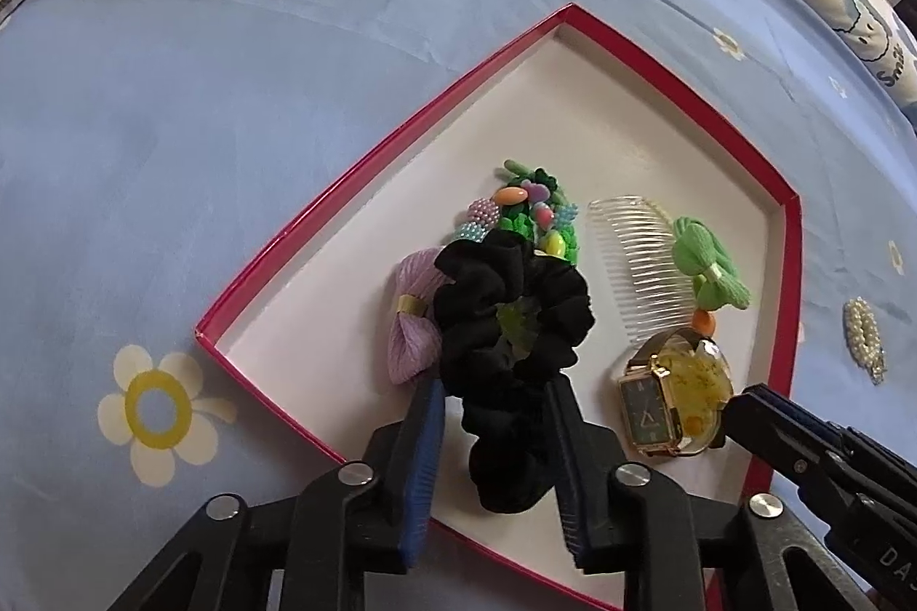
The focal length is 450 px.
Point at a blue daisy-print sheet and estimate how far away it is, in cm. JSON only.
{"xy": [187, 89], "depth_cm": 16.1}
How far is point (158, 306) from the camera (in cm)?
12.5
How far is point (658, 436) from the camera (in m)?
0.159
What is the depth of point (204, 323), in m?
0.108
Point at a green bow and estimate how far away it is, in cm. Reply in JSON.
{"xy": [710, 264], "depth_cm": 18.5}
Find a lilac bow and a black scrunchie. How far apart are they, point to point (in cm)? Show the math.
Lilac bow: pixel (412, 326), depth: about 14.0 cm
Black scrunchie: pixel (514, 322), depth: about 14.8 cm
Offset across the image: about 3.2 cm
Depth offset = 14.8 - 14.0 = 0.8 cm
Distance = sqrt(offset across the image^2 + depth offset^2) = sqrt(3.2^2 + 0.8^2) = 3.3 cm
